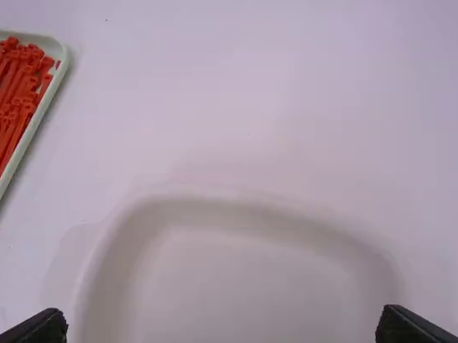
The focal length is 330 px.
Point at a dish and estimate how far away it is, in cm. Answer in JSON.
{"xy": [238, 201], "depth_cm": 21.0}
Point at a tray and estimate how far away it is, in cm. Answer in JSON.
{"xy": [26, 141], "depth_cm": 27.9}
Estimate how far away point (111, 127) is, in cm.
28.5
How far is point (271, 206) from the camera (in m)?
0.21
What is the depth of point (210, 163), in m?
0.26
